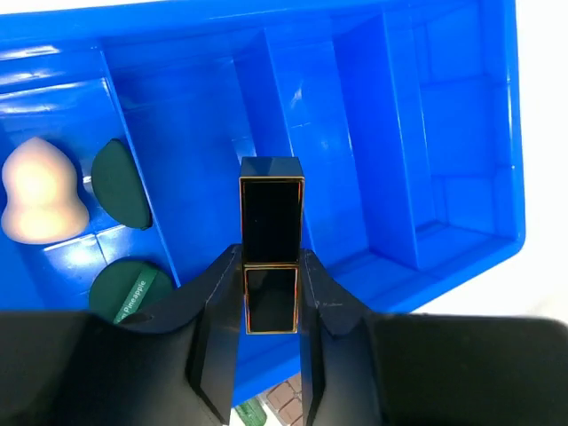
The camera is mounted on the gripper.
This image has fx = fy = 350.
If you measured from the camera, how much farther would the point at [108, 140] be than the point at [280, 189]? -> Approximately 0.087 m.
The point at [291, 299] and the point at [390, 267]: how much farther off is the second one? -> Approximately 0.131 m.
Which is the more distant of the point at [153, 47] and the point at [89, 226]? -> The point at [89, 226].
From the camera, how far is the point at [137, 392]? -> Approximately 0.050 m.
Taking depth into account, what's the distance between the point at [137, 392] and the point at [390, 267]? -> Approximately 0.248 m.
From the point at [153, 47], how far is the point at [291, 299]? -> Approximately 0.136 m.
